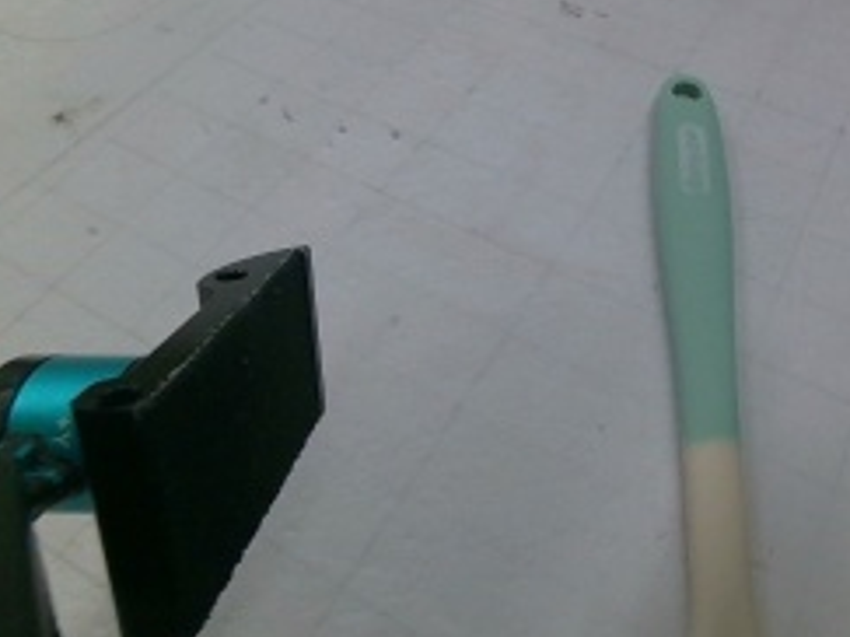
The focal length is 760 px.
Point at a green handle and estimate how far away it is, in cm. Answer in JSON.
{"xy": [687, 162], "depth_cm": 19.0}
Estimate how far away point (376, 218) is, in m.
0.183
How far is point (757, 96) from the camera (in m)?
0.215
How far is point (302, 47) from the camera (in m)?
0.222
